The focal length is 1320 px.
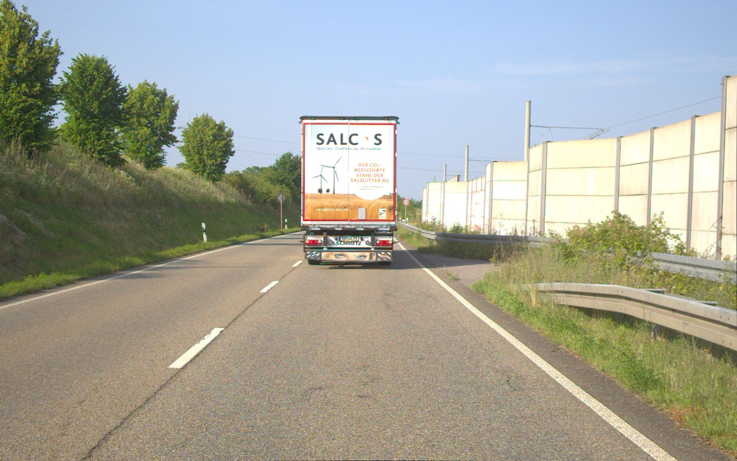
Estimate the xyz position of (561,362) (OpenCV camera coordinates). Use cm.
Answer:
(200, 139, 1350)

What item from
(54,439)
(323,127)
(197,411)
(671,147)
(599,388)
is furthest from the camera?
(671,147)

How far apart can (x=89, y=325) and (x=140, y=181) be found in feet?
165

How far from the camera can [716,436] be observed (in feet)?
28.5

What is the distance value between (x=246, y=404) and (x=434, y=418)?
1.60 m

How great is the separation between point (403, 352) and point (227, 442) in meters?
5.76

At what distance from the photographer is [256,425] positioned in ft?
31.2

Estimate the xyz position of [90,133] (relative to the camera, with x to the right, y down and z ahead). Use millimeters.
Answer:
(-14339, -4747, 68389)

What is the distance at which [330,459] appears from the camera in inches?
321

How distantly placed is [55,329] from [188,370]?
452cm

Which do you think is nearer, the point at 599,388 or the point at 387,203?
the point at 599,388

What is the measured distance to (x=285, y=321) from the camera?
18134 mm

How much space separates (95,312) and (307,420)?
10067 mm

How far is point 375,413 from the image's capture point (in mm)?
9987

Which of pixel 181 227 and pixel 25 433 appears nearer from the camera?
pixel 25 433

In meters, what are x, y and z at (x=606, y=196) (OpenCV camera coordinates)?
(8.56, -1.05, 46.82)

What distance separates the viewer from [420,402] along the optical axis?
35.0 ft

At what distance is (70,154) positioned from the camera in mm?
59854

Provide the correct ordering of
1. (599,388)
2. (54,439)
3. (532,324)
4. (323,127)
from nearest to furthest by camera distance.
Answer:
1. (54,439)
2. (599,388)
3. (532,324)
4. (323,127)

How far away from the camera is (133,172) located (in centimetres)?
6614

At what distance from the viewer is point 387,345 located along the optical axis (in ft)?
49.4

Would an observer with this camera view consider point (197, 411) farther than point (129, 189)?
No

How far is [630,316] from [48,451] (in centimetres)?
953
